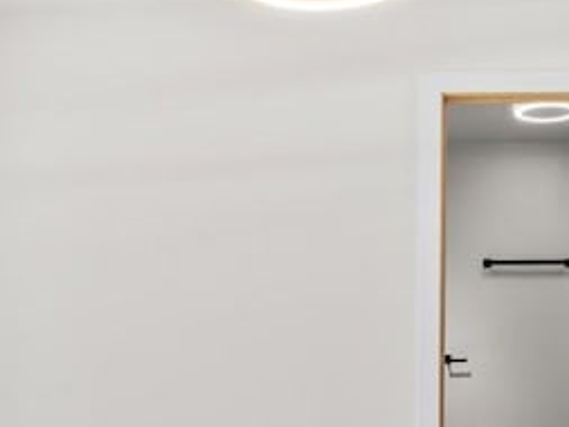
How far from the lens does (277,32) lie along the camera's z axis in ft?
11.5

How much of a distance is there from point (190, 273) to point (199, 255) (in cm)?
9

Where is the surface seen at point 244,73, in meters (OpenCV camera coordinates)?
(-0.15, -0.61, 3.52)

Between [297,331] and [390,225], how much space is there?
2.02 feet

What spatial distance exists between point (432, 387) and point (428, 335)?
8.9 inches

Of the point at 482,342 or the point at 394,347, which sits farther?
the point at 482,342

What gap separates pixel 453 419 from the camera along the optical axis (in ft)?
17.0

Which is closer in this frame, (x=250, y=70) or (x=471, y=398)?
(x=250, y=70)

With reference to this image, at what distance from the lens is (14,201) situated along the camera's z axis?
368 cm

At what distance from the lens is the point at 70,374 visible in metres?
3.54

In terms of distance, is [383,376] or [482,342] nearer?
[383,376]

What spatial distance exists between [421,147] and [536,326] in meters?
2.45

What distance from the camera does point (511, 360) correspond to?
5155 mm

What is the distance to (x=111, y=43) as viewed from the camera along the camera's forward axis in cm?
366

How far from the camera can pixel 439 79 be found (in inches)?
130

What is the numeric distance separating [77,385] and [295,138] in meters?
1.46

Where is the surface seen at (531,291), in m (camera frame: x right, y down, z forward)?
(1.77, 0.55, 5.19)

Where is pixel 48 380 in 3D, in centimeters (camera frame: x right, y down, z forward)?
(-102, 76, 355)

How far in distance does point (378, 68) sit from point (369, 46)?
0.34ft

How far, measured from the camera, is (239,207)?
345cm

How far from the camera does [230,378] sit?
337 cm
